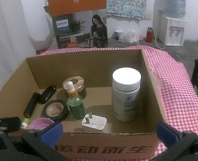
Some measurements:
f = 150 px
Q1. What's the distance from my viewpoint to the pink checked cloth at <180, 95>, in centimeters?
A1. It's 33 cm away.

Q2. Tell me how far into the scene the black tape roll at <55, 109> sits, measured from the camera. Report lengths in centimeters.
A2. The depth is 34 cm.

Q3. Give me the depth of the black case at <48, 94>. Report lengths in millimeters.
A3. 377 mm.

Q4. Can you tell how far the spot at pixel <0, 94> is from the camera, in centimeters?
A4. Close to 25 cm.

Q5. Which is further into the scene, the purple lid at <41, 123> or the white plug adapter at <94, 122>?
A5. Farther: the purple lid

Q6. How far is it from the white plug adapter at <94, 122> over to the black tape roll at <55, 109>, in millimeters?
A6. Estimated: 130 mm.

